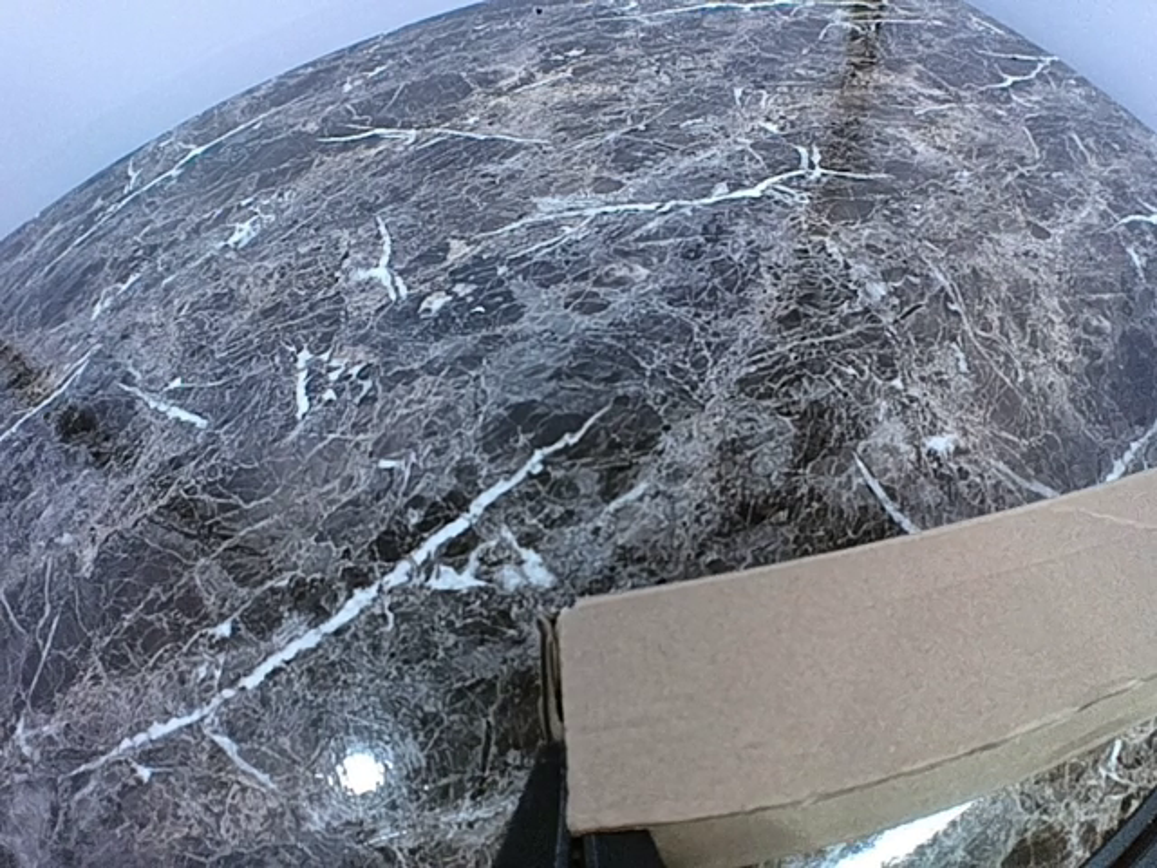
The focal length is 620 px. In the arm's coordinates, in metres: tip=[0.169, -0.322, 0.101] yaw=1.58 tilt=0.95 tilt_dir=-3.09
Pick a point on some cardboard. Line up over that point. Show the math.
Cardboard: pixel (808, 704)
Where the gripper would land: (598, 765)
Error right in the picture ≈ 0.034 m
Error up in the picture ≈ 0.007 m
Picture right, in the arm's axes = (cos(yaw), sin(yaw)) = (cos(1.58), sin(1.58)) = (-0.009, 1.000)
Picture up, in the arm's axes = (-sin(yaw), cos(yaw)) = (-1.000, -0.009)
Move = error right × picture right + error up × picture up = 0.034 × (-0.009, 1.000) + 0.007 × (-1.000, -0.009) = (-0.007, 0.034) m
Goal = tip + move = (0.169, -0.322) + (-0.007, 0.034) = (0.162, -0.288) m
Length of the move = √((-0.007)² + 0.034²) = 0.035 m
Lined up already (within 0.02 m)? 0.035 ≥ 0.02, so no
